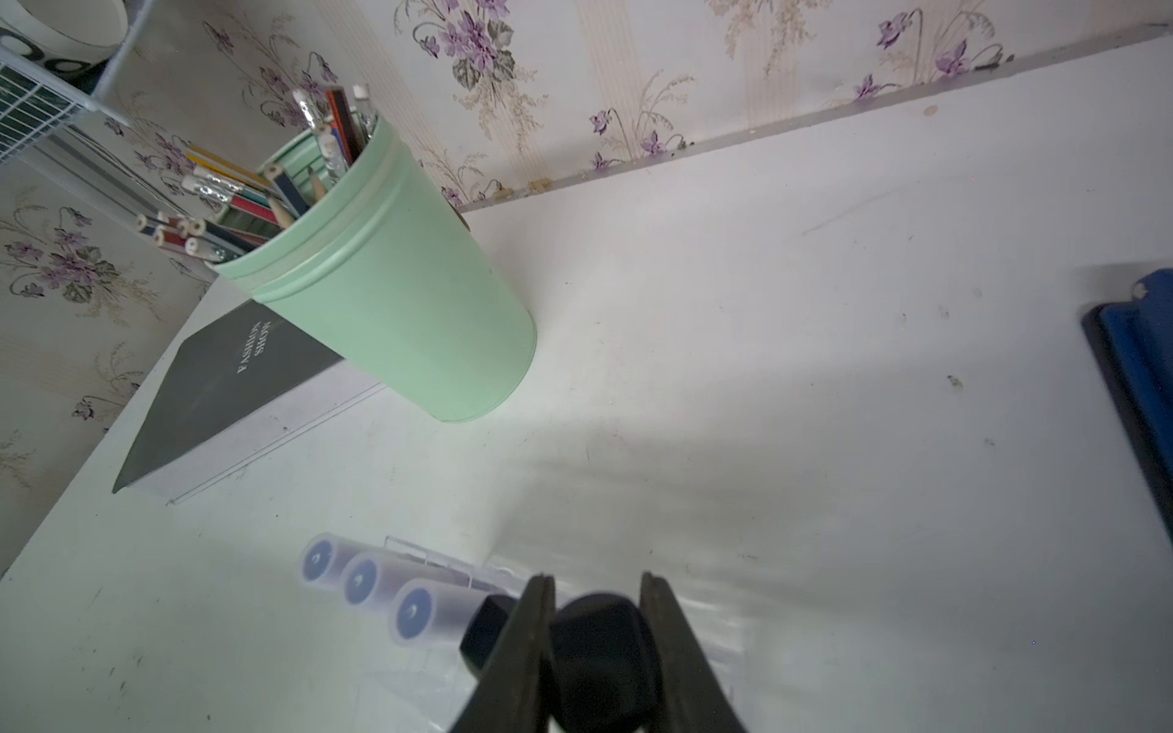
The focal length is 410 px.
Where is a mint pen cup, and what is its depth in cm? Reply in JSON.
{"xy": [376, 273], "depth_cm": 19.7}
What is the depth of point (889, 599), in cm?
16.8
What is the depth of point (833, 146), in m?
0.30
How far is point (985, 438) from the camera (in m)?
0.18
